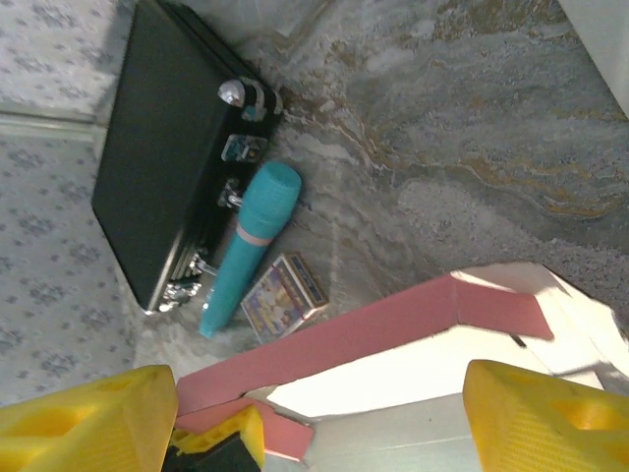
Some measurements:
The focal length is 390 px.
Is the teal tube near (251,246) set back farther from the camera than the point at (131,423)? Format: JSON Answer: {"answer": true}
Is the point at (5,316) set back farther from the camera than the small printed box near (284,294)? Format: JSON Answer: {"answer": true}
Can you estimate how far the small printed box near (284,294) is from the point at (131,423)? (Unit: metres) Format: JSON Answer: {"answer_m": 0.275}
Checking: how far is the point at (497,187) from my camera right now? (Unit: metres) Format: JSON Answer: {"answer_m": 0.237}
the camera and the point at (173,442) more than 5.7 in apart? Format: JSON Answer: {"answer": true}
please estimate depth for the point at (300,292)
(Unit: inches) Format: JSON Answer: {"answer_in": 13.2}
